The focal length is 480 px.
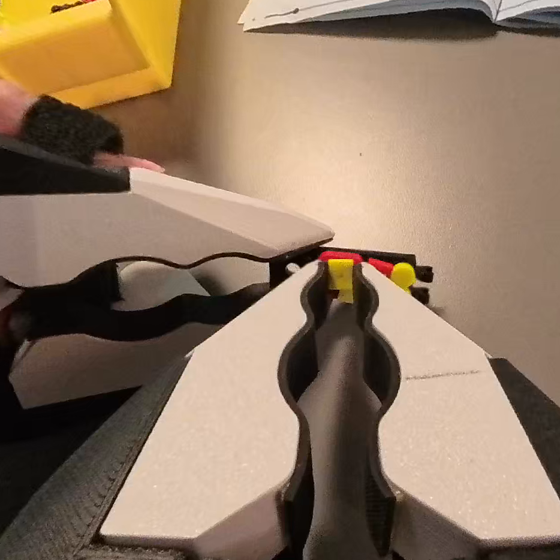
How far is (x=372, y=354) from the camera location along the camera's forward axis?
0.103 m

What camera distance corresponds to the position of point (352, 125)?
0.212 metres

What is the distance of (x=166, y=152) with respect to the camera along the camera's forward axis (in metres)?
0.241

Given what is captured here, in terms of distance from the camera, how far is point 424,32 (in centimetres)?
22.4

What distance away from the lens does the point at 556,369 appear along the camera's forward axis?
13.7cm

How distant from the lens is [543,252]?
155 mm

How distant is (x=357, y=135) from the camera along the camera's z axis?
0.681 feet

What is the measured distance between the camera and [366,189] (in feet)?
0.633

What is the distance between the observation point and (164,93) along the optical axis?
0.263 meters
